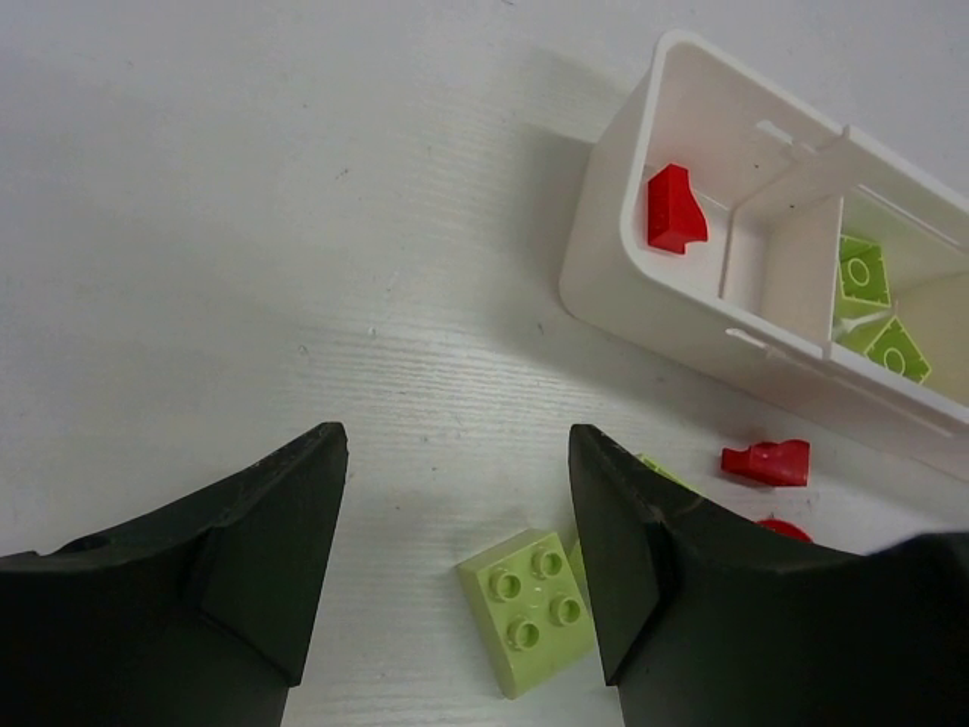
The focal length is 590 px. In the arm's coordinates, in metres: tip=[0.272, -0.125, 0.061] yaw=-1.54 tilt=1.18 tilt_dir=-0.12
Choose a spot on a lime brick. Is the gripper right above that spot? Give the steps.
Lime brick: pixel (520, 583)
Where the gripper would land: (411, 460)
Gap right in the picture ≈ 0.032 m
Gap up in the picture ≈ -0.039 m
Picture right, in the arm's axes = (cos(yaw), sin(yaw)) = (cos(-1.54), sin(-1.54)) = (0.031, -1.000)
Picture up, in the arm's axes = (-sin(yaw), cos(yaw)) = (1.000, 0.031)
Move = gap right × picture right + gap up × picture up = 0.032 × (0.031, -1.000) + (-0.039) × (1.000, 0.031) = (-0.038, -0.033) m
Goal = tip + move = (0.272, -0.125) + (-0.038, -0.033) = (0.234, -0.158) m
Length of the move = √((-0.038)² + (-0.033)²) = 0.050 m
Lined up (within 0.02 m)? 0.050 ≥ 0.02, so no
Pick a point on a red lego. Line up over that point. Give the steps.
Red lego: pixel (674, 215)
Where the gripper would land: (411, 460)
Gap right in the picture ≈ 0.103 m
Gap up in the picture ≈ 0.103 m
Picture right, in the arm's axes = (cos(yaw), sin(yaw)) = (cos(-1.54), sin(-1.54)) = (0.031, -1.000)
Picture up, in the arm's axes = (-sin(yaw), cos(yaw)) = (1.000, 0.031)
Move = gap right × picture right + gap up × picture up = 0.103 × (0.031, -1.000) + 0.103 × (1.000, 0.031) = (0.106, -0.100) m
Goal = tip + move = (0.272, -0.125) + (0.106, -0.100) = (0.378, -0.225) m
Length of the move = √(0.106² + (-0.100)²) = 0.146 m
Lined up before the move (within 0.02 m)? 0.146 ≥ 0.02, so no
